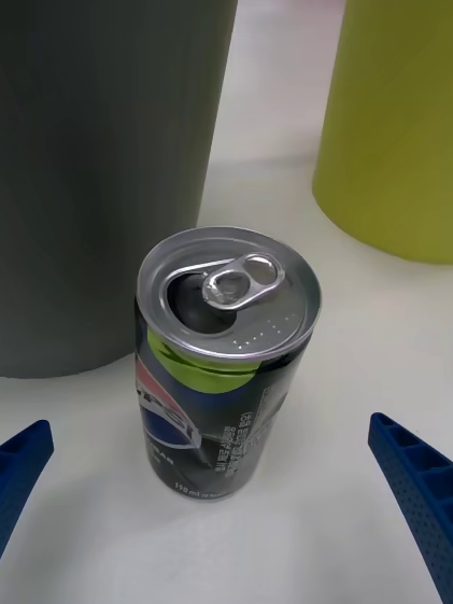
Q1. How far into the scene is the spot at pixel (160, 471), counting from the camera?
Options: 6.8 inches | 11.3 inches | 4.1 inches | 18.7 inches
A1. 6.8 inches

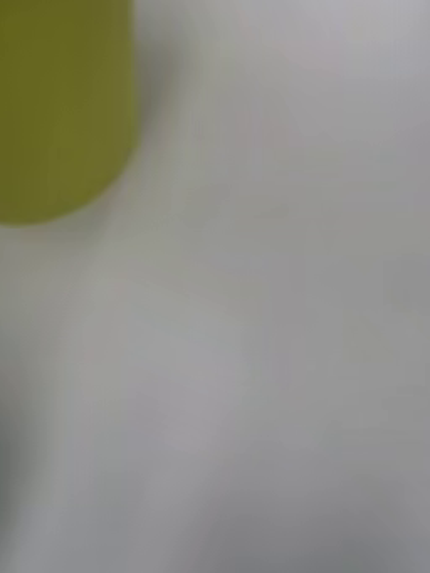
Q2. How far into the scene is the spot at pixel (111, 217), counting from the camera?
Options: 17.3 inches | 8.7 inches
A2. 17.3 inches

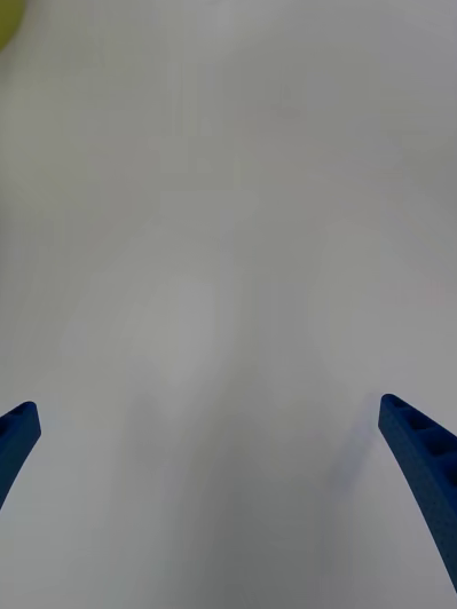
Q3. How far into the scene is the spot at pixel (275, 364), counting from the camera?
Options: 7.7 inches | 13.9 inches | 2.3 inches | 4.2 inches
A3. 13.9 inches

